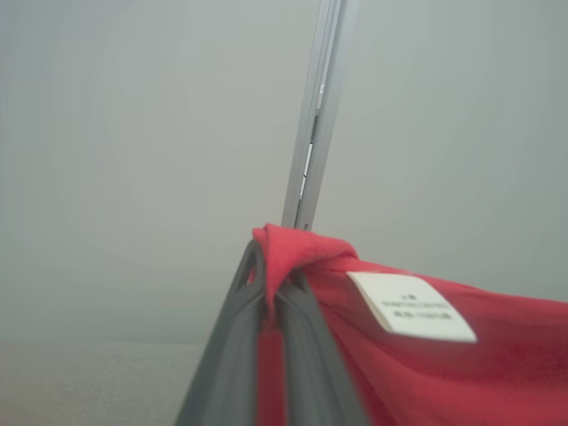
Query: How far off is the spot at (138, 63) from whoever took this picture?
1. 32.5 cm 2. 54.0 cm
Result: 2
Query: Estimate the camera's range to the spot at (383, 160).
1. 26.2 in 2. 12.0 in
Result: 1
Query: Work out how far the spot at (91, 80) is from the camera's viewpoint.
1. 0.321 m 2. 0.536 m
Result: 2
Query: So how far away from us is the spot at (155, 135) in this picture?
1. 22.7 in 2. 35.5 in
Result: 1
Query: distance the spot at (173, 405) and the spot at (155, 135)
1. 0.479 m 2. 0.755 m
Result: 1
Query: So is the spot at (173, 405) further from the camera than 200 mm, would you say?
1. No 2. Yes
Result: 2
